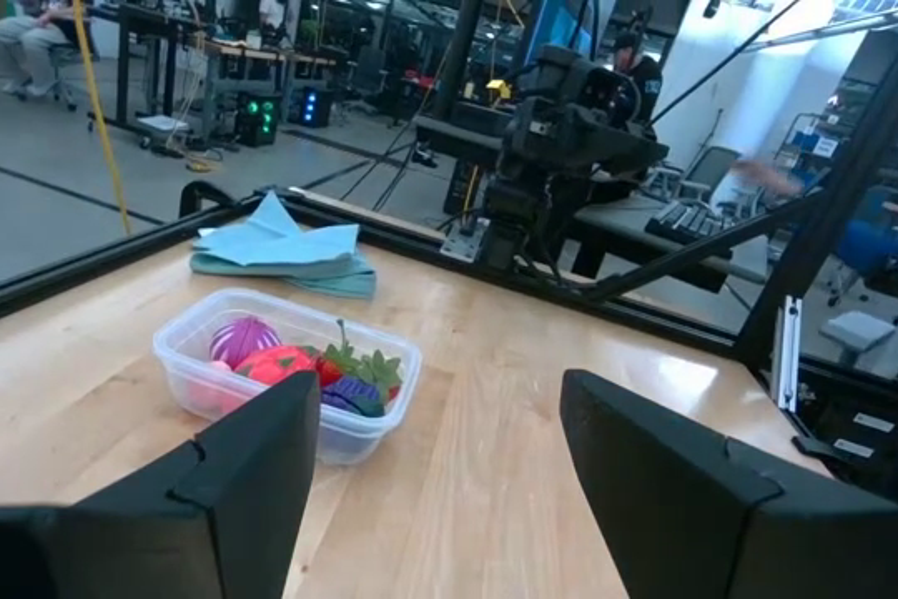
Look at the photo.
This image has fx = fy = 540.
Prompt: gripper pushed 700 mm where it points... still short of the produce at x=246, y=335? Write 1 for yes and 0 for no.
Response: 0

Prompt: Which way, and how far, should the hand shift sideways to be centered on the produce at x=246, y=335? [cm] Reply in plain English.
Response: The TCP must translate sideways to align with the produce at x=246, y=335, by 12.4 cm to the left.

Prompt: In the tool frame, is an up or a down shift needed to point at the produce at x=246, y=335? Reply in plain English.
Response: For pointing at the produce at x=246, y=335, the required vertical shift in the end effector's frame is down.

